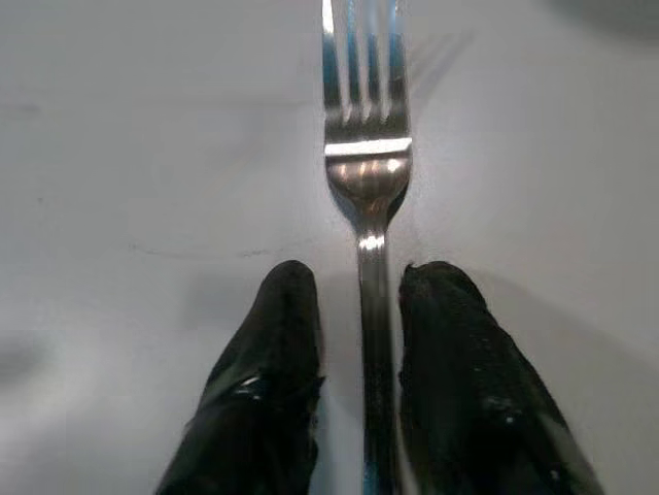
i need the depth for pixel (363, 382)
Measure in m. About 0.097 meters
Compute the norm of the vector from pixel (388, 424) to pixel (363, 382). Measure in m. About 0.011 meters
How far into the scene is pixel (388, 424), counting from the camera, in m? About 0.090 meters
Work out how far pixel (369, 375) is from the camera's viewpoint. Measure in m. About 0.096 meters
